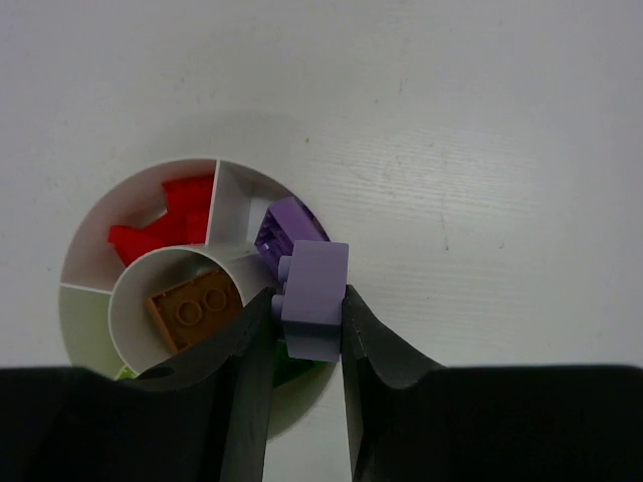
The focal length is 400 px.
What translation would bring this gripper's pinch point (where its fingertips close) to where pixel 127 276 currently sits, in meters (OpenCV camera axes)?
(-0.079, -0.005, 0.021)

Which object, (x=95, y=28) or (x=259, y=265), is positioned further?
(x=95, y=28)

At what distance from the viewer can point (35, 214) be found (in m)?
0.30

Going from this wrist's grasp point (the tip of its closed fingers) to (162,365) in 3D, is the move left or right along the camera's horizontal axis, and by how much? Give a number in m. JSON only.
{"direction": "left", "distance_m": 0.027}

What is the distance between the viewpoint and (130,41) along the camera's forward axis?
0.948 ft

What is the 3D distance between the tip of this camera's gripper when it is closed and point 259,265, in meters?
0.06

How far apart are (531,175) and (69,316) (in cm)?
29.3

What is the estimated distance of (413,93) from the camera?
275 millimetres

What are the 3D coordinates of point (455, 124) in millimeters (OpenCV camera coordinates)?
(91, -83, 274)

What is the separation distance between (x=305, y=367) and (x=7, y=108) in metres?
0.29

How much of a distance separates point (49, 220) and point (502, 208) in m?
0.33

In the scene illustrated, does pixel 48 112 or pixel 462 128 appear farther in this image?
pixel 48 112

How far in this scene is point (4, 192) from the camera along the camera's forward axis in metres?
0.30

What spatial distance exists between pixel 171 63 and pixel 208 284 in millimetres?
181

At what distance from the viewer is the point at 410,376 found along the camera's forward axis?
0.226 feet

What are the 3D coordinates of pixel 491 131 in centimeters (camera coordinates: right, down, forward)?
(11.6, -7.8, 27.2)

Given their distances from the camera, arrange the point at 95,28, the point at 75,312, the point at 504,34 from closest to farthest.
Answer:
the point at 75,312
the point at 504,34
the point at 95,28

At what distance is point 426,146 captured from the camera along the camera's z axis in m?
0.28

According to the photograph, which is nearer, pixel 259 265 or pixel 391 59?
pixel 259 265

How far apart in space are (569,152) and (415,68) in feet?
0.39

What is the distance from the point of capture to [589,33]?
0.874 feet

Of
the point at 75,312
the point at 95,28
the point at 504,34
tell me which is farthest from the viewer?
the point at 95,28

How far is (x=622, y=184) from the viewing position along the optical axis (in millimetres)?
267

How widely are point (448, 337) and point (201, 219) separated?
18.4 centimetres

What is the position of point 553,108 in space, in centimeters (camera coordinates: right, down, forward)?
(15.7, -9.2, 26.9)

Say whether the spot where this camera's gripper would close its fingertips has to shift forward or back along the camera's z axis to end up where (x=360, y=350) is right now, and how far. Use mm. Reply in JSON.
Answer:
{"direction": "back", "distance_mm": 63}

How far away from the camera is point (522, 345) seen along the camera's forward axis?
10.77 inches
